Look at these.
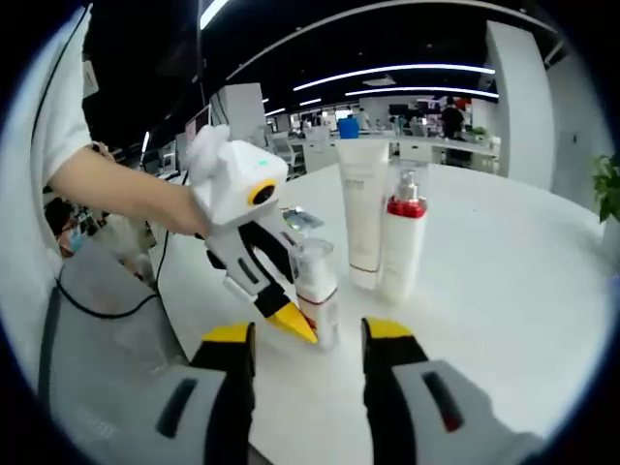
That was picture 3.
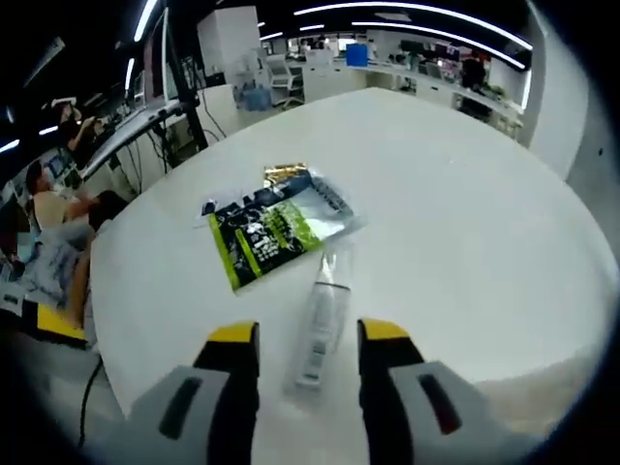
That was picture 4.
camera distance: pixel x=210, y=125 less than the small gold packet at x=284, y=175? No
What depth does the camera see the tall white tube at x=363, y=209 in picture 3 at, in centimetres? 21 centimetres
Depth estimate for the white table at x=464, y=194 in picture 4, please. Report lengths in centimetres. 23 centimetres
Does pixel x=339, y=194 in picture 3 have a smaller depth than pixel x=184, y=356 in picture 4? No
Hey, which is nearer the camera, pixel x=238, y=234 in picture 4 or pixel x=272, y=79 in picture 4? Pixel x=238, y=234 in picture 4
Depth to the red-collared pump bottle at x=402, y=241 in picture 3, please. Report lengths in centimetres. 18 centimetres
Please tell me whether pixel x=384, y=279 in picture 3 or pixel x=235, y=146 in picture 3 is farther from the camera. Pixel x=384, y=279 in picture 3
